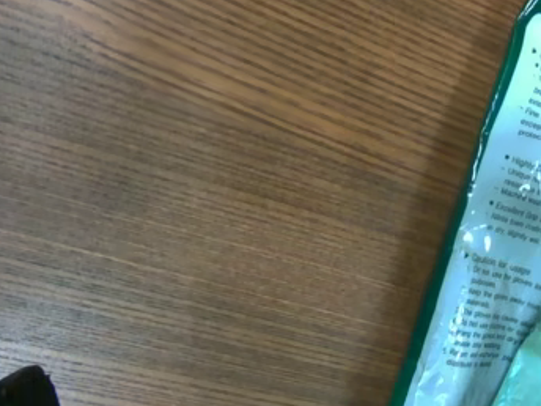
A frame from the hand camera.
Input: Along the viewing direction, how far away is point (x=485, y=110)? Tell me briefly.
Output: It's roughly 162 mm from the lens.
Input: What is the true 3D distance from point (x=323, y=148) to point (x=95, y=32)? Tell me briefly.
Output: Estimated: 75 mm.
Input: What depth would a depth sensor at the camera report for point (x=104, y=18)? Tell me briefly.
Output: The depth is 156 mm.
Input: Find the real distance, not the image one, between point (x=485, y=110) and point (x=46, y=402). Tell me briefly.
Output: Estimated: 145 mm.
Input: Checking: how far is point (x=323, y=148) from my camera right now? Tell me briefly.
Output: The camera is 164 mm from point (x=323, y=148).
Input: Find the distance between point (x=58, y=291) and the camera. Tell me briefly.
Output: The camera is 170 mm from point (x=58, y=291).
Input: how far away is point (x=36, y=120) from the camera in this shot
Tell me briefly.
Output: Roughly 161 mm from the viewpoint.
